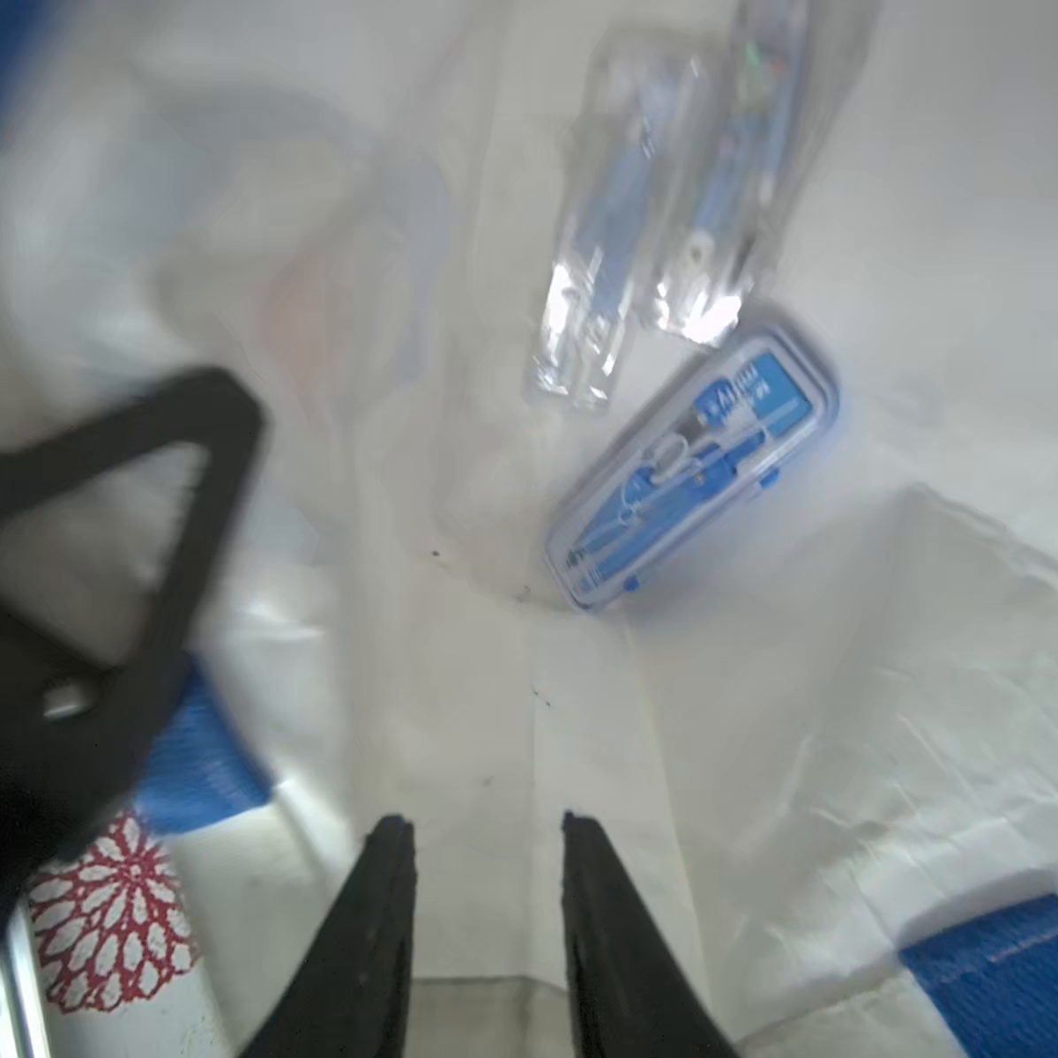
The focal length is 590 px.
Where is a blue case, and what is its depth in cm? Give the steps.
Position in the image: (750, 406)
Edges: (639, 421), (727, 508)
Apparent size = sqrt((727 - 639)^2 + (508 - 421)^2) = 124 px
Physical size ≈ 5.0 cm
Distance from the camera = focal length * physical size / apparent size = 590 * 5.0 / 124 = 23.8 cm
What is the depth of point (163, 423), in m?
0.115
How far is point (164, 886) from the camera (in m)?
0.563
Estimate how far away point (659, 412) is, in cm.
25.3
